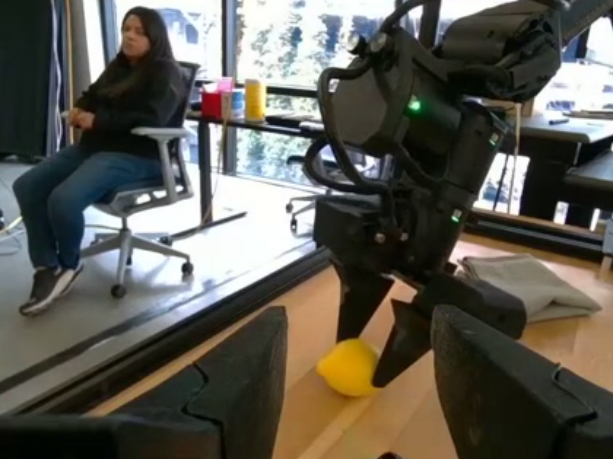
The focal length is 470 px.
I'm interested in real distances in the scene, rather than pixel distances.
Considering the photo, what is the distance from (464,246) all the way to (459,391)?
65.3 centimetres

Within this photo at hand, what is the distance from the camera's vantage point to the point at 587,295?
0.568 metres

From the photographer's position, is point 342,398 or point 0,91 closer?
point 342,398

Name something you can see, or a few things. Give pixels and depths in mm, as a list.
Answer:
- person (118, 126): 1997 mm
- table (301, 432): 327 mm

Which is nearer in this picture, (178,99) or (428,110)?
(428,110)

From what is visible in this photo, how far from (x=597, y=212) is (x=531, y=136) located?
20.6 centimetres

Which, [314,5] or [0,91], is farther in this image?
[0,91]

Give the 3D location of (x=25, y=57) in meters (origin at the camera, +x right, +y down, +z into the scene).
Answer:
(-2.104, -1.288, 3.617)

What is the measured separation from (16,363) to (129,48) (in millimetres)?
1351

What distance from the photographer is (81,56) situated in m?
3.677

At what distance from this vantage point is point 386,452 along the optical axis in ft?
1.024

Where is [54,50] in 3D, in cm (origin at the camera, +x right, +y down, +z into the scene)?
(-184.9, -131.7, 354.8)

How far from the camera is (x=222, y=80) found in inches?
93.03

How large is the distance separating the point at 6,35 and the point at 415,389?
4.300 meters

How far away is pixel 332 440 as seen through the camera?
321mm

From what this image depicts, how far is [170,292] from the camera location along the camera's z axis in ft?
7.325

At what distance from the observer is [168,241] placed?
266.4cm

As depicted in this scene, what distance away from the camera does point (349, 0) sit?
3.273m
